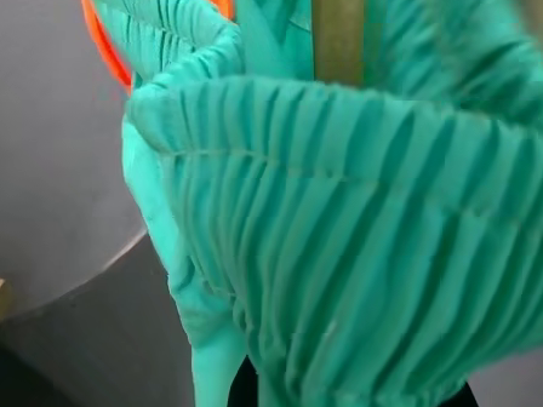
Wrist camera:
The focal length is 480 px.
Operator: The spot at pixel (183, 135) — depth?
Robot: 2.5 inches
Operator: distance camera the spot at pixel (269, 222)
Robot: 2.4 inches
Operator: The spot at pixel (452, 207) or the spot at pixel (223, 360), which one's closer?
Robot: The spot at pixel (452, 207)
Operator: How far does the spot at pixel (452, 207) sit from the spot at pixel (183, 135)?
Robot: 1.4 inches
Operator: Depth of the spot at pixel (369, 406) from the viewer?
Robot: 2.4 inches
